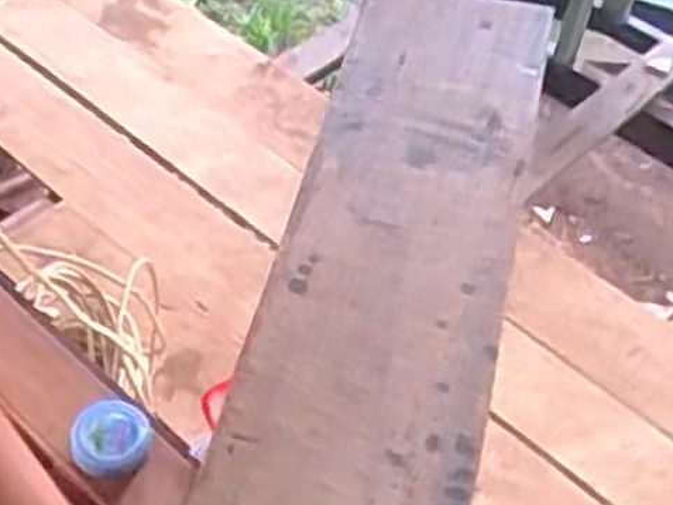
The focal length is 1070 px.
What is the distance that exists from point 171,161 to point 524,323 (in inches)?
27.17

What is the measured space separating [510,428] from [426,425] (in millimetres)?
906

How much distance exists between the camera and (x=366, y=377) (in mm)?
789

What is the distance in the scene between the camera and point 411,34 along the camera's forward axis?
1080 millimetres

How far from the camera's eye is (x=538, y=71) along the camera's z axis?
1029 mm

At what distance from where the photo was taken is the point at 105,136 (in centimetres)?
198.9

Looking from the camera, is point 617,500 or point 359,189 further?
point 617,500

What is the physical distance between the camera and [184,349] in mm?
1738

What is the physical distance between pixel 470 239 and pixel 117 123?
126.2cm

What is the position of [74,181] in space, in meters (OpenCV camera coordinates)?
(-0.470, -0.128, 1.884)

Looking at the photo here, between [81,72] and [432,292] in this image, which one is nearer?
[432,292]

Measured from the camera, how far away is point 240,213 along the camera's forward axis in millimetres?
1872

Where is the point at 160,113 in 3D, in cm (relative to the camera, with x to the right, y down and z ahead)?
(-33.3, -26.1, 200.6)

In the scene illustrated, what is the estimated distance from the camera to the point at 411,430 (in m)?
0.759

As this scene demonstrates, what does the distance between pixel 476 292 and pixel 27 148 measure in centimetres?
128.5

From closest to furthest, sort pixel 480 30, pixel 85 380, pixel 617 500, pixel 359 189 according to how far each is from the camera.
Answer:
pixel 85 380
pixel 359 189
pixel 480 30
pixel 617 500

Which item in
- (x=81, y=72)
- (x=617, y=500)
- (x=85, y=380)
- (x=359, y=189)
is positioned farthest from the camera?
(x=81, y=72)

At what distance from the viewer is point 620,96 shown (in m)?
2.208

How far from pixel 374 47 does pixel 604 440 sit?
0.826 m

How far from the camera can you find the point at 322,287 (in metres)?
0.843

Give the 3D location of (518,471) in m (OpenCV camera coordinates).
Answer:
(0.267, 0.326, 1.601)

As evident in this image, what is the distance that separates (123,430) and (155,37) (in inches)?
60.14

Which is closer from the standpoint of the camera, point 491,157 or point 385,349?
point 385,349
